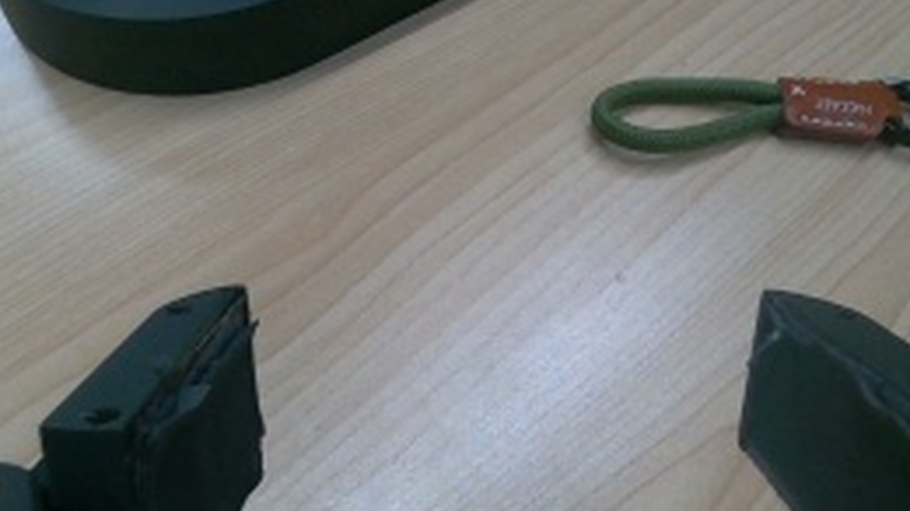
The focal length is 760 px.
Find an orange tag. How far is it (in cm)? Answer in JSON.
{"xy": [838, 110], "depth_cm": 24.4}
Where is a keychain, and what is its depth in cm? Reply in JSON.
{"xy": [901, 113], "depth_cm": 24.6}
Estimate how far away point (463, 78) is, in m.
0.263
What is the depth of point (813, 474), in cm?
9.3
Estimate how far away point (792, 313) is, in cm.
9.8
